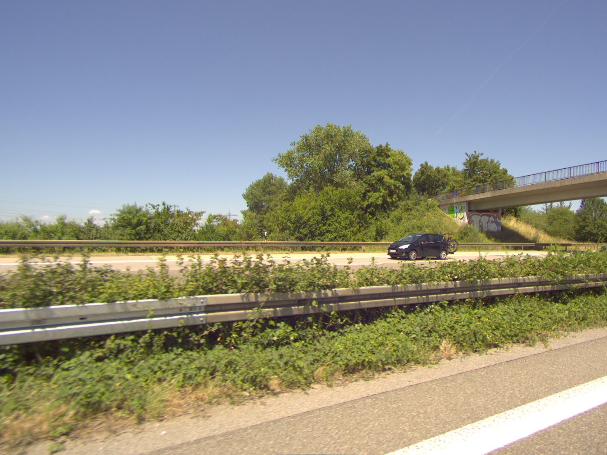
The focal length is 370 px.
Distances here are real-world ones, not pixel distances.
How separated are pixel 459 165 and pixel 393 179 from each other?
62.2 feet

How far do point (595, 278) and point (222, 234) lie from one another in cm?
2165

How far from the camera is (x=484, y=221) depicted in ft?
153

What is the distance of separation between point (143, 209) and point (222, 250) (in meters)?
5.32

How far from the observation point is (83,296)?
3743 millimetres

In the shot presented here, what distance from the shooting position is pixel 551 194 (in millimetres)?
36550

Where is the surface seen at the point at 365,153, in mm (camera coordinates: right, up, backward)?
(9388, 10660, -55890)

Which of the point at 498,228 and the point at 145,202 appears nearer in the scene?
the point at 145,202

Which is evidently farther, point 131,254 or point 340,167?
point 340,167

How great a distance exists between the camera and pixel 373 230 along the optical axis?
46857mm

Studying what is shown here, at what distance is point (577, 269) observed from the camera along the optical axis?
302 inches

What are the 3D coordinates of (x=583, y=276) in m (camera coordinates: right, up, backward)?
(5.45, -0.92, -7.05)

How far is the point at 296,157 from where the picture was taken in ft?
177

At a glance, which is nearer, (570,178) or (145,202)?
(145,202)

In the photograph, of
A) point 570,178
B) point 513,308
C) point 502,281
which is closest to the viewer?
point 513,308

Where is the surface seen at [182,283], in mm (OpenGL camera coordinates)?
(-1337, -597, -4186)

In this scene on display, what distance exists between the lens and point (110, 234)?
73.4ft

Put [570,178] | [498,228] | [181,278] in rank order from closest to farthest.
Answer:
[181,278] < [570,178] < [498,228]

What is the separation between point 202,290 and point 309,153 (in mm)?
54459

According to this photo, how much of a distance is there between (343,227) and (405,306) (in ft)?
82.7

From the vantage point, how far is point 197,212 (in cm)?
2658

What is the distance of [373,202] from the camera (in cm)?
5235

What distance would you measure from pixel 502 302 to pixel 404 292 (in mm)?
1980
